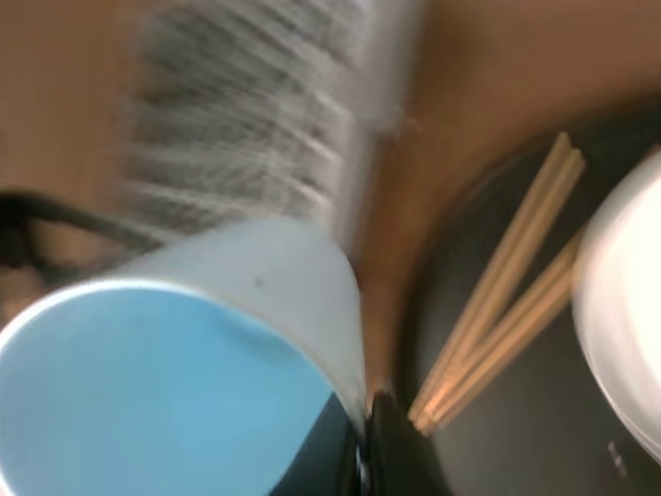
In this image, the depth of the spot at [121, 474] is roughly 11.5 centimeters.
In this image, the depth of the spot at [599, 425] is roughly 26.5 centimeters.
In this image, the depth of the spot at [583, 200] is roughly 28.9 centimeters.
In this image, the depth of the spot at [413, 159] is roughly 41.0 centimeters.
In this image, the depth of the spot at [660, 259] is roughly 25.0 centimeters.
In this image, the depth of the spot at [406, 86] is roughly 42.8 centimeters.
